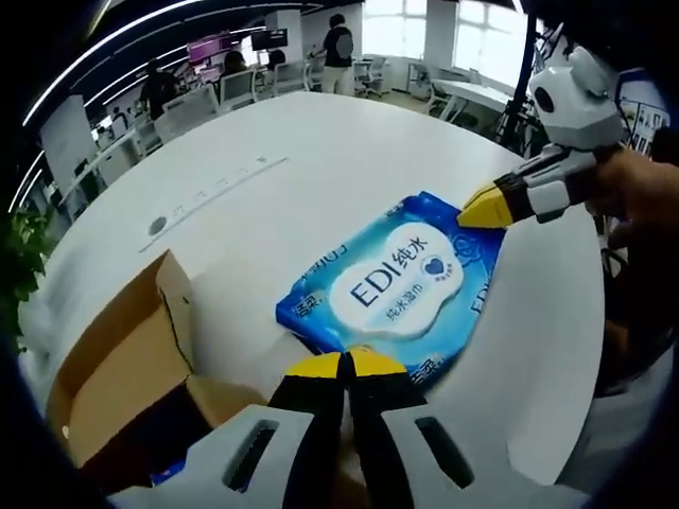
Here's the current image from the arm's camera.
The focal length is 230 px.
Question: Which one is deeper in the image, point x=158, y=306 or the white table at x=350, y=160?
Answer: The white table at x=350, y=160.

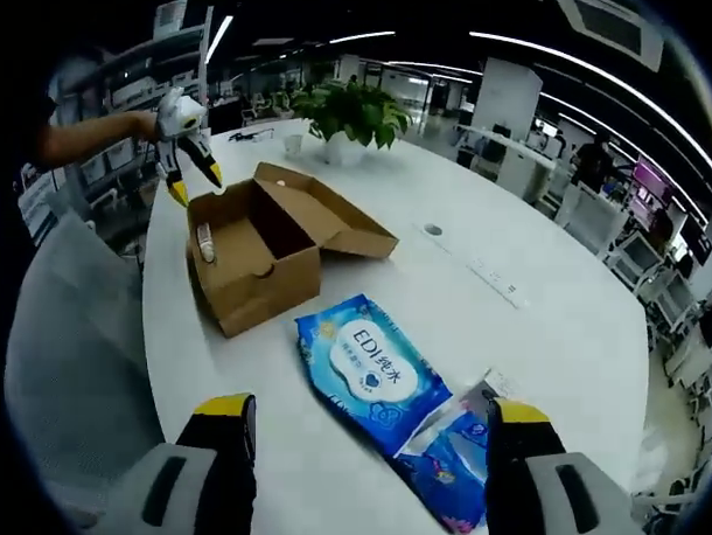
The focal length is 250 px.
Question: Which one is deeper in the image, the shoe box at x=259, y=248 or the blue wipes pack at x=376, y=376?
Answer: The shoe box.

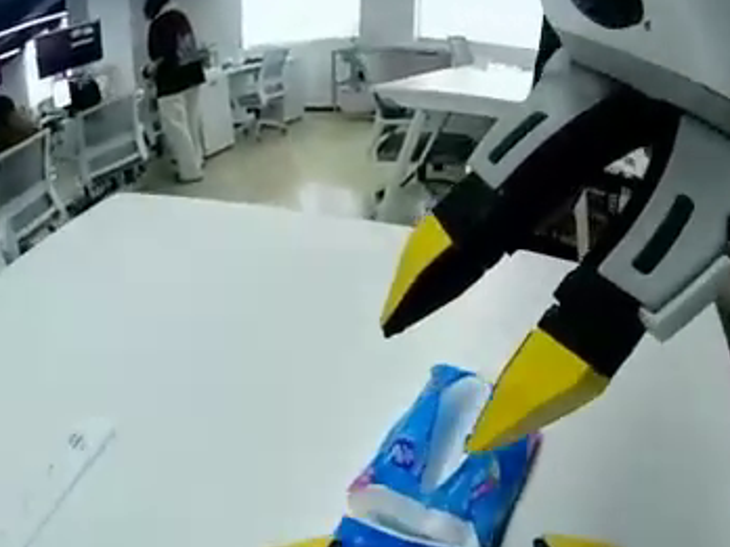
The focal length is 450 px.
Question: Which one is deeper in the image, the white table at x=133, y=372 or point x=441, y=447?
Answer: The white table at x=133, y=372.

